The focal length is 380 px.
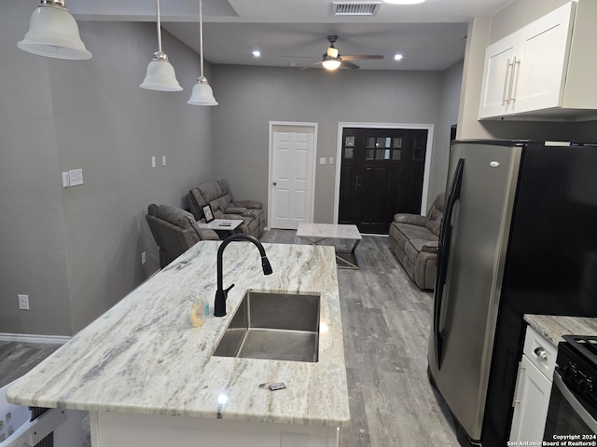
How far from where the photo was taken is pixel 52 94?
2725 millimetres

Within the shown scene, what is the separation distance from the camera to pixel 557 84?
6.07ft

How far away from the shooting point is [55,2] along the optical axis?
1456 mm

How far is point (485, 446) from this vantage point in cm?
197

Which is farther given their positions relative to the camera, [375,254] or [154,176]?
[375,254]

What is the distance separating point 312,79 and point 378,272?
3697mm

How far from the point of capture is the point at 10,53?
2.67 meters

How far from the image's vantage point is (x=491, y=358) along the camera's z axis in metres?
1.89

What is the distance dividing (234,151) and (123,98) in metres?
3.40

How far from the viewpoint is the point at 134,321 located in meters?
1.57

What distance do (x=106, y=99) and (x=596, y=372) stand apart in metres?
3.79

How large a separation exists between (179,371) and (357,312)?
2.82 m

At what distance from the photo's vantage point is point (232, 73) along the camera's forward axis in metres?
6.75

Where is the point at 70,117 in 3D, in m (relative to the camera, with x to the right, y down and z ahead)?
(-1.75, -0.81, 2.91)

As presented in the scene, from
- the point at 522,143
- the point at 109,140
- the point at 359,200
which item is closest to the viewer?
the point at 522,143

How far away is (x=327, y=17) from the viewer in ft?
9.73

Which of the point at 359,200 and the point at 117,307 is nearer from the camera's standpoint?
the point at 117,307

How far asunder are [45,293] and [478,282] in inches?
124

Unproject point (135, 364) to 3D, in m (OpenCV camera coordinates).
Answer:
(-0.55, 0.47, 1.27)

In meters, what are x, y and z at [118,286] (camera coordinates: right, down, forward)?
(-1.76, 0.61, 3.69)

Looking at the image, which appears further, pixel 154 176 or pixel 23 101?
pixel 154 176

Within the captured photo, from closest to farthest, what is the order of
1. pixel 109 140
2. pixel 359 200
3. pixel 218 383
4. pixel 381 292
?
pixel 218 383 → pixel 109 140 → pixel 381 292 → pixel 359 200

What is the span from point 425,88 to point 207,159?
399 centimetres
